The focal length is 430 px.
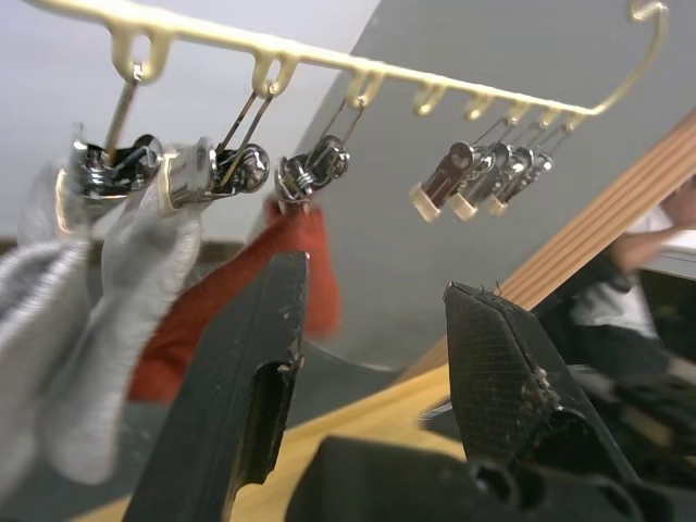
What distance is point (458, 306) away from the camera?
9.8 centimetres

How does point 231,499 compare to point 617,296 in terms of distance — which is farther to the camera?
point 617,296

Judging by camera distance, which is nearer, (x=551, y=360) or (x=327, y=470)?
(x=327, y=470)

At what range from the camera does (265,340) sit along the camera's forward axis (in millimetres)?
67

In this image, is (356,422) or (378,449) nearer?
(378,449)

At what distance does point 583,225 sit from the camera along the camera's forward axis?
0.510 meters

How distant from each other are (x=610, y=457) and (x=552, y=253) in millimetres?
541

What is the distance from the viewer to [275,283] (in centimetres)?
8.0

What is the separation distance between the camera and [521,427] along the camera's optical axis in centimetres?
6.7

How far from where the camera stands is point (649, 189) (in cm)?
45.7

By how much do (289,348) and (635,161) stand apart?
0.517 m

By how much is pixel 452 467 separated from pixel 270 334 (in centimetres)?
3.4

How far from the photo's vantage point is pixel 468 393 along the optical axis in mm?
83

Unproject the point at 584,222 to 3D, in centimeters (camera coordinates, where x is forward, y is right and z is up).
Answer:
(50.7, 28.1, 4.5)

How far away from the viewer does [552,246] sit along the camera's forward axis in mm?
544

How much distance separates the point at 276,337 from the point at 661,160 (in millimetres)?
516

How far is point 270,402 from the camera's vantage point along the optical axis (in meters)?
0.066

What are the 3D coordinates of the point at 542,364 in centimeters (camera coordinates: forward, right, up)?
(6.9, 3.2, -1.7)

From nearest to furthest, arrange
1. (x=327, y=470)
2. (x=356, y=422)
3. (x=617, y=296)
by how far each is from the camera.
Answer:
(x=327, y=470)
(x=356, y=422)
(x=617, y=296)

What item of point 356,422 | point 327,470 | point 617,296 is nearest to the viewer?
point 327,470

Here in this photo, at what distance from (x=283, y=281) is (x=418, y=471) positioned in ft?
0.146

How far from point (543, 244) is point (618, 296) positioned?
0.508 meters

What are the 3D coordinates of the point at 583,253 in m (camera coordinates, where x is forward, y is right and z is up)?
(0.521, 0.287, 0.007)
